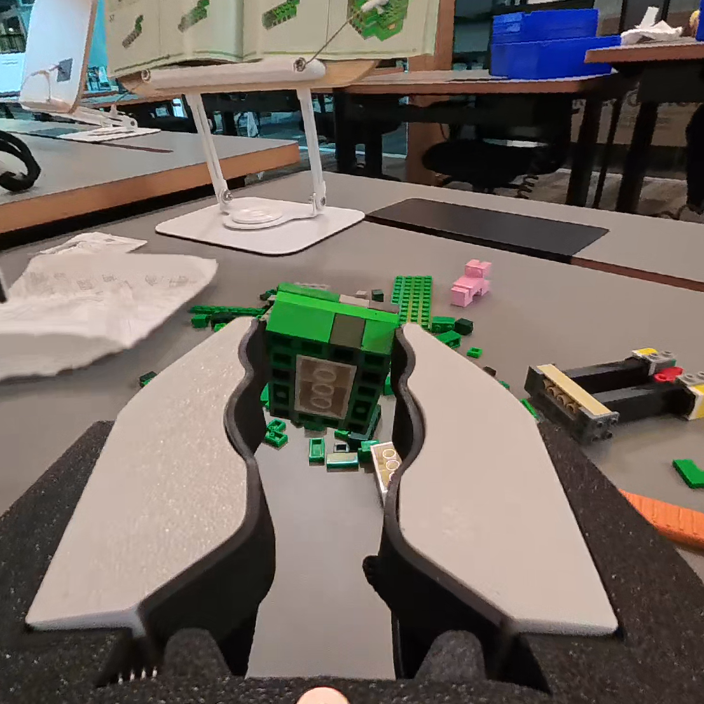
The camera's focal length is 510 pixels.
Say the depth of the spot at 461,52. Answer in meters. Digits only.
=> 4.284
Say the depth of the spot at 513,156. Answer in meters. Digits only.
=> 2.216
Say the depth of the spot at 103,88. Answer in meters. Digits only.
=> 3.528
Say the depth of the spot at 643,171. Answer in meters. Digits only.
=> 1.850
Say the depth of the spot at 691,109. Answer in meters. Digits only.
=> 3.483
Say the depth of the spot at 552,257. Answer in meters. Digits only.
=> 0.499
